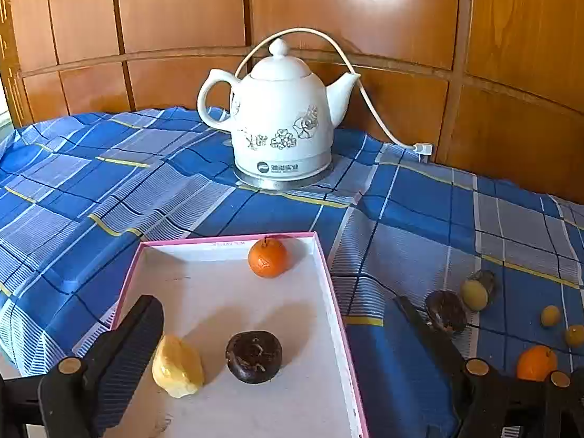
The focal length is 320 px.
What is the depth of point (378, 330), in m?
0.247
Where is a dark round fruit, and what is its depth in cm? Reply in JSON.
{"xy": [253, 354], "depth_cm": 22.6}
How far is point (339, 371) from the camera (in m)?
0.231
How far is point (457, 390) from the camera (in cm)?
6.2
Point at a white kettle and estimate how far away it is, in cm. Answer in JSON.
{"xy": [281, 121], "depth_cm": 40.6}
